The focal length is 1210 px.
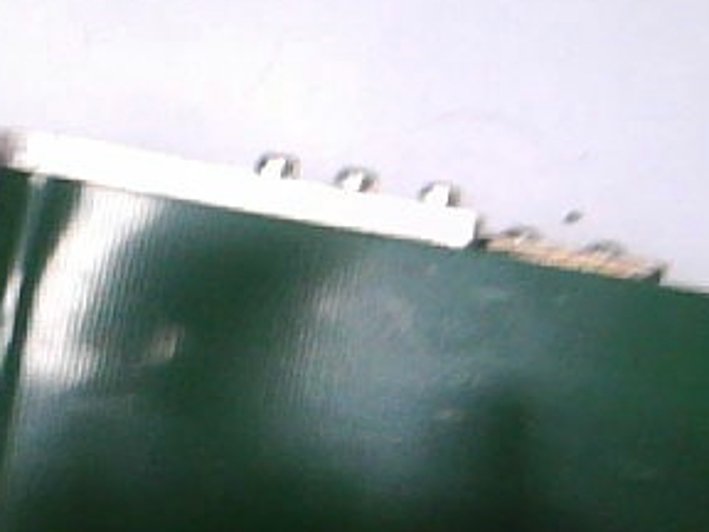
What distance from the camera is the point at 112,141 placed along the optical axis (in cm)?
26.5

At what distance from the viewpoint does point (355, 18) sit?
0.27 metres

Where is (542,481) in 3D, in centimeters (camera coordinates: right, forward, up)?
(3.2, 20.2, -3.6)

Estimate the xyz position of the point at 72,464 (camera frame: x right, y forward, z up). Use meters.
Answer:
(-0.045, 0.195, -0.032)

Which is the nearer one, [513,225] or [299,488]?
[299,488]

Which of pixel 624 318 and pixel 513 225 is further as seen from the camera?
pixel 513 225

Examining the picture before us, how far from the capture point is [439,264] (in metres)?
0.20

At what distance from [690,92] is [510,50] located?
0.04 metres

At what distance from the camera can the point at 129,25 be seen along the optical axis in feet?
0.88

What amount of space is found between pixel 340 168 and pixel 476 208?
0.104 ft

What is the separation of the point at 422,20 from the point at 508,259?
0.09 m

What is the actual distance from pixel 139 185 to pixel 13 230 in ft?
0.07

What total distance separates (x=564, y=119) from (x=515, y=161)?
0.049 feet

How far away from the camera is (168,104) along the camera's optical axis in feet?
0.88

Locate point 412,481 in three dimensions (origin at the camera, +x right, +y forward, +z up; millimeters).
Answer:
(10, 200, -36)

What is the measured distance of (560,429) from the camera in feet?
0.66

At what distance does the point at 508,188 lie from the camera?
0.27m

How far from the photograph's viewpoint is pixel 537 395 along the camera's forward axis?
7.96 inches

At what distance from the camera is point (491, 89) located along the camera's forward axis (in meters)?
0.27
